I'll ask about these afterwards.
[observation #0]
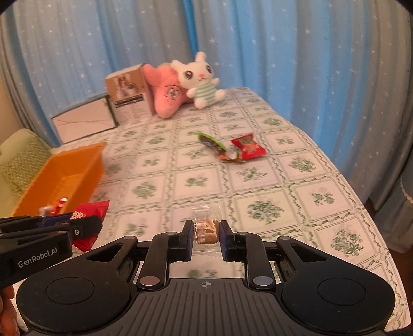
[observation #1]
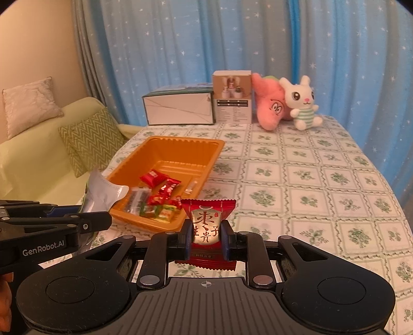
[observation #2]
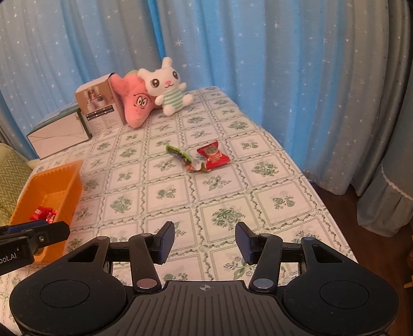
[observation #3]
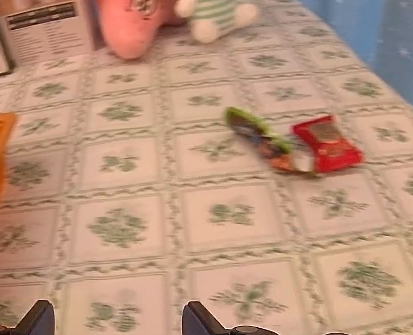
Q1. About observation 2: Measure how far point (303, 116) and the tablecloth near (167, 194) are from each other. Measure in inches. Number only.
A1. 34.0

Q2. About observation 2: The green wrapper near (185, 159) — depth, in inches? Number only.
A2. 16.5

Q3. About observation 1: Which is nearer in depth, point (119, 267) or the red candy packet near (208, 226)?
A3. point (119, 267)

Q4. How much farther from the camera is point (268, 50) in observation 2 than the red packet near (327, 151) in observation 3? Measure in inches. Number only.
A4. 12.7

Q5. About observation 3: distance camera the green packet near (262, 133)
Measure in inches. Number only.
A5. 16.3

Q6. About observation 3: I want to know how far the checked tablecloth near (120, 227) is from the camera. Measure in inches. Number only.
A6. 14.3

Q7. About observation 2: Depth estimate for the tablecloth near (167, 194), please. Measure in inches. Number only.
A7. 15.2

